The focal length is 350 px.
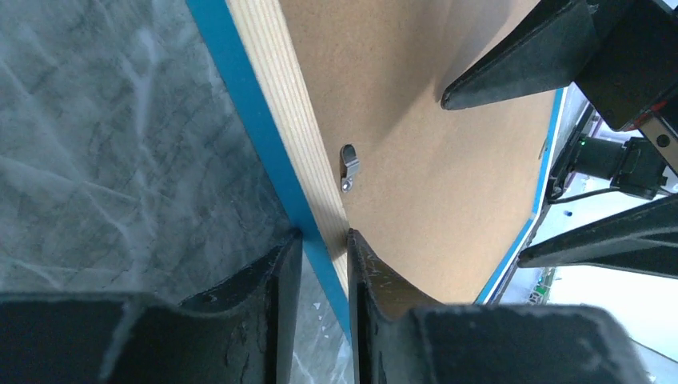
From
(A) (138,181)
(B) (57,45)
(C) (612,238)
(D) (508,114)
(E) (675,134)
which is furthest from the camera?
(D) (508,114)

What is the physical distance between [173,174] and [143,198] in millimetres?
11

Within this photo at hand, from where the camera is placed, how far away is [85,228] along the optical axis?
92 millimetres

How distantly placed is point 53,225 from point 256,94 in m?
0.062

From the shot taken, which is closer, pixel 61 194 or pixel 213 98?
pixel 61 194

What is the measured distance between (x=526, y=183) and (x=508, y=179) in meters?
0.085

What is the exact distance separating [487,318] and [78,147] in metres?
0.097

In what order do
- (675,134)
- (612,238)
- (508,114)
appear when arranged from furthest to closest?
(508,114) → (675,134) → (612,238)

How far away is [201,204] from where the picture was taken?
0.115 meters

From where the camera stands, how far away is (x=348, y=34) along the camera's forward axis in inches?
5.01

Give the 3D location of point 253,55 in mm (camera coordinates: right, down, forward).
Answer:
(-23, -38, 93)

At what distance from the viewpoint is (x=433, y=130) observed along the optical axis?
0.201 m

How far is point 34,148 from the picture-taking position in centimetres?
7.9

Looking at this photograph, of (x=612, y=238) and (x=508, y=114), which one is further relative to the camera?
(x=508, y=114)

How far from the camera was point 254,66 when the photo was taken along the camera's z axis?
94 millimetres

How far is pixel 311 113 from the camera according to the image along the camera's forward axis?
0.113m

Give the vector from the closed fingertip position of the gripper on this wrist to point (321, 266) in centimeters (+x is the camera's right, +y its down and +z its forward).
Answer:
(-0.2, 1.7, 1.4)

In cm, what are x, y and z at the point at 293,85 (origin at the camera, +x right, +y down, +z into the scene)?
(-1.4, -3.3, 10.5)

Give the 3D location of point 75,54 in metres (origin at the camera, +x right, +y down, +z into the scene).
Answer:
(-0.060, -0.032, 0.078)

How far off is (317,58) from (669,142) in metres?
0.164

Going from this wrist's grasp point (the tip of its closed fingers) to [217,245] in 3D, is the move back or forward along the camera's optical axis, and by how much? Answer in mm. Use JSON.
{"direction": "back", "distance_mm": 25}

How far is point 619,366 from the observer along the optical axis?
0.030 metres

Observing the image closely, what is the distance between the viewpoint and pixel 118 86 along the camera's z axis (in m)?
0.087

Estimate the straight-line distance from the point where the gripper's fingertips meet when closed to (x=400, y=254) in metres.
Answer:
0.091

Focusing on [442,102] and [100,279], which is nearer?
[100,279]

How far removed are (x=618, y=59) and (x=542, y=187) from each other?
1.098 ft

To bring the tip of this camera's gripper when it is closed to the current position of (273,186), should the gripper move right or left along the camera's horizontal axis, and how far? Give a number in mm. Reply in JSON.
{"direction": "left", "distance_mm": 19}
